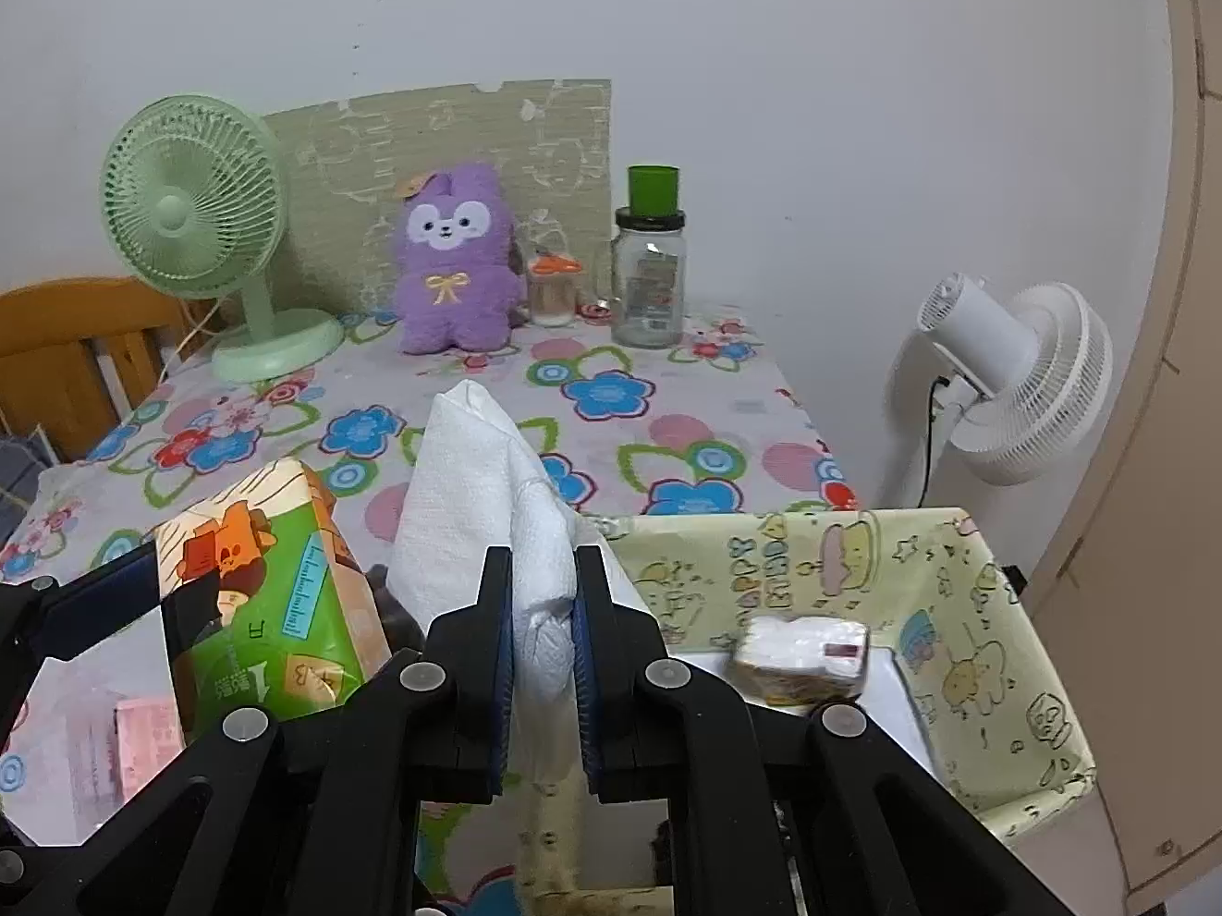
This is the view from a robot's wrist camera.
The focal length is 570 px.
- Turned a quarter turn clockwise, would the green lid at x=649, y=186 sit above the purple plush toy at x=459, y=289 in the picture? Answer in JSON.
- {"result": "no"}
- Shifting the green fan at x=192, y=173 which way, left or right in the camera view, would widen the horizontal gap between it and the purple plush toy at x=459, y=289? Answer in JSON.
- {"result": "left"}
- Suppose the green fan at x=192, y=173 moved straight down the image without any sideways drift. Would it end up in the left half of the frame? Answer in JSON.
- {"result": "yes"}
